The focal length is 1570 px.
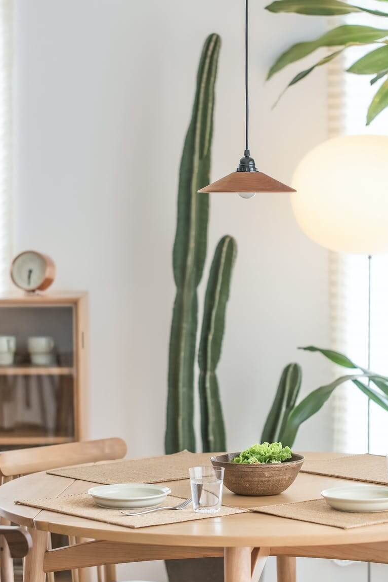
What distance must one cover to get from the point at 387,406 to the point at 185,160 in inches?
48.2

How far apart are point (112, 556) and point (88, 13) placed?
343cm

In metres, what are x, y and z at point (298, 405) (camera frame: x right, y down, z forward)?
(0.37, 0.40, 5.46)

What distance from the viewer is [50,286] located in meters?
6.38

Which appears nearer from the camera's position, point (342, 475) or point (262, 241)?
point (342, 475)

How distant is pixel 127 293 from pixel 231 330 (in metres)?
0.47

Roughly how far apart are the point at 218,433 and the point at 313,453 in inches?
54.2

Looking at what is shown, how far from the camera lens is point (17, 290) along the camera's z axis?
6.64 m

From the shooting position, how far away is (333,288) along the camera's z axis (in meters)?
6.49

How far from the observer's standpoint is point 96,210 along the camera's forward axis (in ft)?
21.7

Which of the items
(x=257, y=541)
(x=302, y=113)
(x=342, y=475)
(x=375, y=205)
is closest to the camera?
(x=257, y=541)

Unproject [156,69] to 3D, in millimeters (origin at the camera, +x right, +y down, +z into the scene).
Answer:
(-159, -924, 6561)

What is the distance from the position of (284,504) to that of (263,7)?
3.55m

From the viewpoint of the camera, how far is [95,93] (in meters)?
6.61

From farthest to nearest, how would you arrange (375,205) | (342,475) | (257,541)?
1. (375,205)
2. (342,475)
3. (257,541)

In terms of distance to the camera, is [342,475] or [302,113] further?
[302,113]

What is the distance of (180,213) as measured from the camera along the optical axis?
5.96 metres

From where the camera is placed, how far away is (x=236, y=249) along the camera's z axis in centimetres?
593

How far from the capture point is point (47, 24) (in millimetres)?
6624

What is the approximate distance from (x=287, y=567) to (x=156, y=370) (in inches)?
88.7

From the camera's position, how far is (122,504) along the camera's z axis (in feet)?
10.7

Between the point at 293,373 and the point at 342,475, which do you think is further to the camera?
the point at 293,373

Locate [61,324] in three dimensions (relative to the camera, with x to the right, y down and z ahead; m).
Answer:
(-0.51, 0.13, 6.09)
